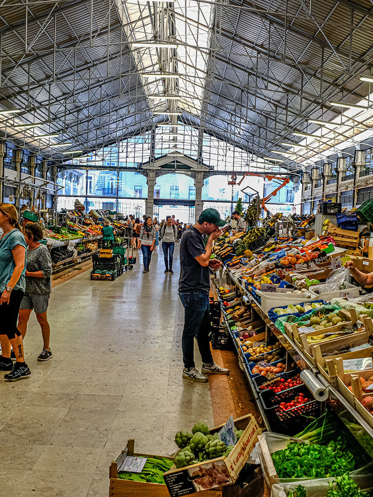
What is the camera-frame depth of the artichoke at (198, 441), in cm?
243.2
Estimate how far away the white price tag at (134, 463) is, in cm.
228.7
